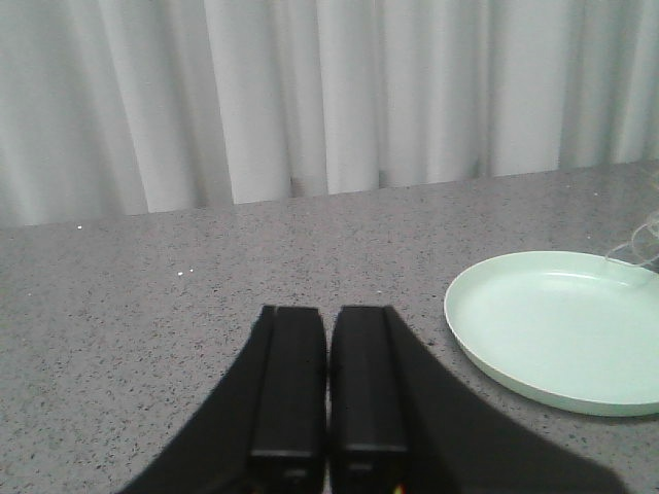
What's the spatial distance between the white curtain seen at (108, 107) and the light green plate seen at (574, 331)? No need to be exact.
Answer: approx. 0.60 metres
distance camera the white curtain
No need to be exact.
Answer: approx. 0.67 metres
